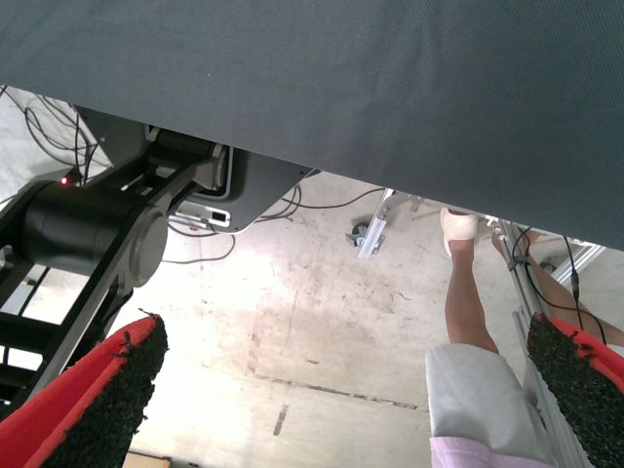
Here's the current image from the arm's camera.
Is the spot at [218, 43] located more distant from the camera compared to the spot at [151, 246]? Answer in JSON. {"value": false}
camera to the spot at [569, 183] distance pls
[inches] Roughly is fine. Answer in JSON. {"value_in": 8}
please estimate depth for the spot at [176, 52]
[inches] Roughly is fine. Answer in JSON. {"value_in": 8}
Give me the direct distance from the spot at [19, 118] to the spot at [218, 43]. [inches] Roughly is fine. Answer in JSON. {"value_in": 58}
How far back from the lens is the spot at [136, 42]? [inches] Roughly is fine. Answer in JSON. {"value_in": 7}
